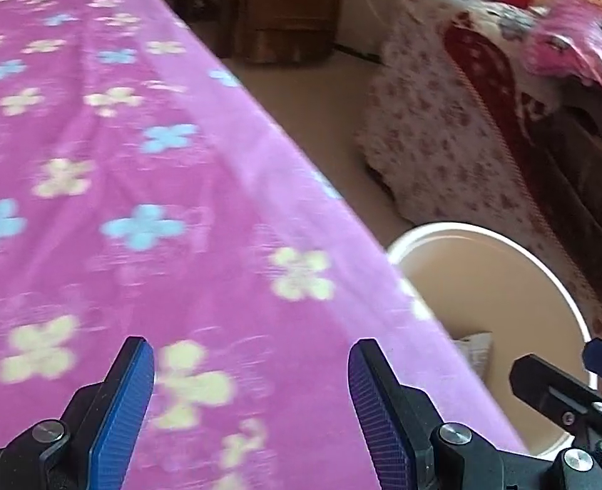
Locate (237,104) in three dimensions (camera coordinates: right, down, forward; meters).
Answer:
(-0.053, -0.119, 0.357)

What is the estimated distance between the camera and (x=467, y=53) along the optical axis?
26.25 inches

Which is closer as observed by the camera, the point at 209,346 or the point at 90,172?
the point at 209,346

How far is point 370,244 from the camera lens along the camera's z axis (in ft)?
0.92

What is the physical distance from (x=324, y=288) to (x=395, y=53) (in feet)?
2.58

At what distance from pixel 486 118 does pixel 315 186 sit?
535 millimetres

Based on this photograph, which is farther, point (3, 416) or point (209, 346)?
point (209, 346)

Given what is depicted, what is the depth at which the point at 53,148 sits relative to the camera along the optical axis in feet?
0.88

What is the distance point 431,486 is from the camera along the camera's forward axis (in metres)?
0.07

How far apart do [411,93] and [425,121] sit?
68 millimetres

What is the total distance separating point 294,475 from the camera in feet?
0.56

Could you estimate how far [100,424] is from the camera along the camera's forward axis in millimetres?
76

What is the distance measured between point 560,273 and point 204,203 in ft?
2.01

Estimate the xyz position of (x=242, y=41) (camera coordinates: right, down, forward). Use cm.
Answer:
(-17.3, -65.1, 128.9)

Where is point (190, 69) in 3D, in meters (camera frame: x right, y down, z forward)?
(-0.101, -0.167, 0.384)

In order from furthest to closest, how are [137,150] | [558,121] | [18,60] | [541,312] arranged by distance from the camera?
[558,121], [541,312], [18,60], [137,150]

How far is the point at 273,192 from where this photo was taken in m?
0.29

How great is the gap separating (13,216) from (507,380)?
553 mm

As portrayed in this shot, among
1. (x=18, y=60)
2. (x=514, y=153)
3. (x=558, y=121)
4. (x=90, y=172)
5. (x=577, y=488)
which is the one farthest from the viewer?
(x=514, y=153)

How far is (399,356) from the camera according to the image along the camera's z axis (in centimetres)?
22.9

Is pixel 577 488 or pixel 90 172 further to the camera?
pixel 90 172

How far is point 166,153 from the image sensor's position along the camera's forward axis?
292 millimetres

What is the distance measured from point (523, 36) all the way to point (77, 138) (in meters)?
0.71
